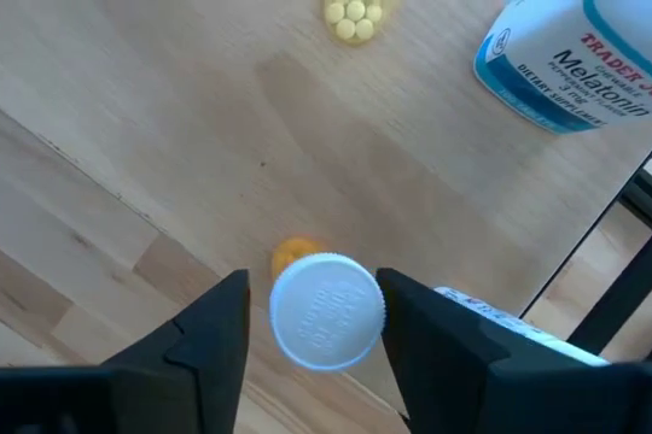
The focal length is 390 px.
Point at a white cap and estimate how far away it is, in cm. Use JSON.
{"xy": [326, 308], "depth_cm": 8.6}
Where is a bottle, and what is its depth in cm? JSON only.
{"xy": [568, 59], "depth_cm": 11.0}
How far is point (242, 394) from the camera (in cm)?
30.2
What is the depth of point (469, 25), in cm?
14.4
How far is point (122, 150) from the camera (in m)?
0.141
